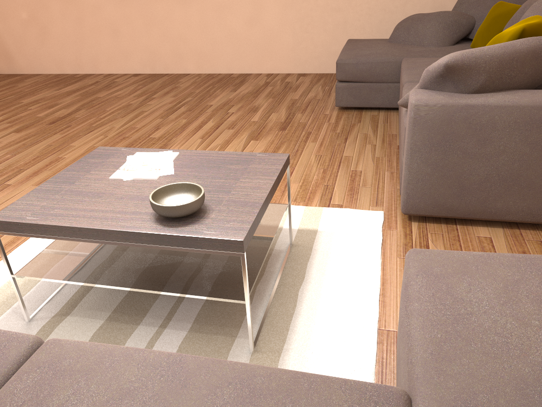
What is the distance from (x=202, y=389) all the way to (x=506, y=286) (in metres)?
0.91

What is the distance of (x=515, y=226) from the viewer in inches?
108

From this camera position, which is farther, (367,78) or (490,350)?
(367,78)

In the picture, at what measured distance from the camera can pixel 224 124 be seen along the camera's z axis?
4.75 metres

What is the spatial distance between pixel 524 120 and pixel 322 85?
383 cm

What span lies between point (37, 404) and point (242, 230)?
34.6 inches

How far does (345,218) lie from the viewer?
2.91 m

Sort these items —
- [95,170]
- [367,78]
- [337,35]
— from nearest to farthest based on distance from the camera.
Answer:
1. [95,170]
2. [367,78]
3. [337,35]

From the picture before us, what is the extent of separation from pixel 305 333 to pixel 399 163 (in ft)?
6.64

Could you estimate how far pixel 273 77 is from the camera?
6571 millimetres

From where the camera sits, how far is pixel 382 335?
2.02 meters

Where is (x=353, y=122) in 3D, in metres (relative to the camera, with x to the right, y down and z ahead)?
(0.81, -0.79, 4.60)

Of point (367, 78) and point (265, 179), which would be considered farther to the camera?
point (367, 78)

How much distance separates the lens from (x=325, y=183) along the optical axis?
11.1ft

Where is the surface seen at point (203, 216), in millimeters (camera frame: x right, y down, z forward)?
(-269, 52, 1874)

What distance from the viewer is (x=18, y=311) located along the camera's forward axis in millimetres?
2276

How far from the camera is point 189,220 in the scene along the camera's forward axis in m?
1.85

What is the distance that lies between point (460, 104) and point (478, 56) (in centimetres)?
25

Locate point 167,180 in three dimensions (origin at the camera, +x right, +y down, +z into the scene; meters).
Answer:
(-0.49, -0.11, 2.21)

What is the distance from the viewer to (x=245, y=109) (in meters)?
5.21

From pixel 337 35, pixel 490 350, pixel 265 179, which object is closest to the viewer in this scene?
pixel 490 350

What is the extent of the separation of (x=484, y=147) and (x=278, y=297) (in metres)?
1.36

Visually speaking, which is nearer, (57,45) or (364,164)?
(364,164)
